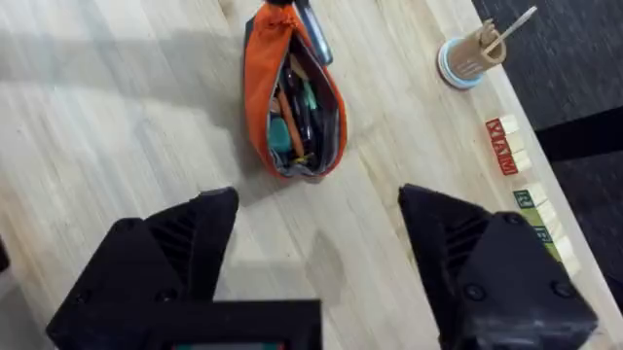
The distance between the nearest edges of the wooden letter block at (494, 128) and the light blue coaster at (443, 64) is 6 cm.
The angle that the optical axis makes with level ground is 72°.
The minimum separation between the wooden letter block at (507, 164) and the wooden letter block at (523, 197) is 3 cm.
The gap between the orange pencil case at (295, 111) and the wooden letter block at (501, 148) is 29 cm.
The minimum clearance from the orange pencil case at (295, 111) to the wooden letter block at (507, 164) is 30 cm.
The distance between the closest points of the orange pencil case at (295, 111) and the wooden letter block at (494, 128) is 28 cm.
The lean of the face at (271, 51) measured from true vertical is 35°.
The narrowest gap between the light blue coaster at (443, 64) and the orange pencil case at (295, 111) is 22 cm.
